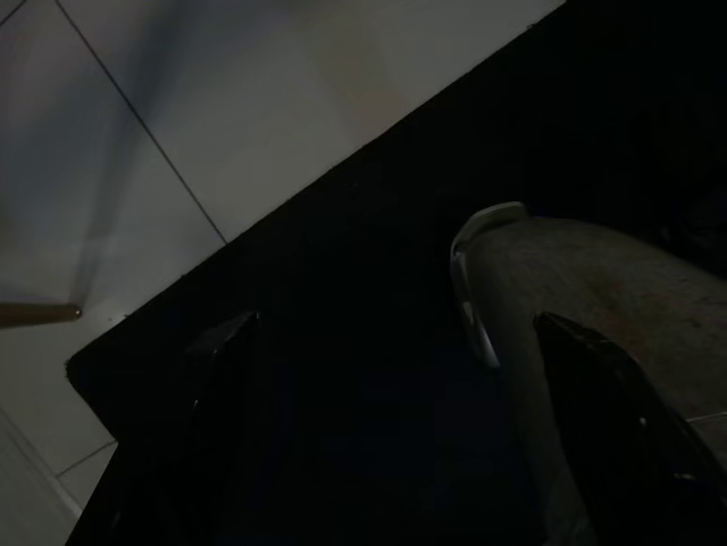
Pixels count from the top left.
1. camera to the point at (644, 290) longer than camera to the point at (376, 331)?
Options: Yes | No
No
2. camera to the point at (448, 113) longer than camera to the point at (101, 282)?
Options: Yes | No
No
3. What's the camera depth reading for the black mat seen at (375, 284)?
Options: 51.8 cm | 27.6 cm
51.8 cm
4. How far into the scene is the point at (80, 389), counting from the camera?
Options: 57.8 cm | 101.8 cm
57.8 cm
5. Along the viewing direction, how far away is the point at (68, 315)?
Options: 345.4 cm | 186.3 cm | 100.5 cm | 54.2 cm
54.2 cm
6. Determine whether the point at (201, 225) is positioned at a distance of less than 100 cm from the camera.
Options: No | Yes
Yes
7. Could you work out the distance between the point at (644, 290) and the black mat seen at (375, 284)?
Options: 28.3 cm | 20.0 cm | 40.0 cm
40.0 cm
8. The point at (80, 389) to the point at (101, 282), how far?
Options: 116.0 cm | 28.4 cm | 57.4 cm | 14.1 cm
14.1 cm
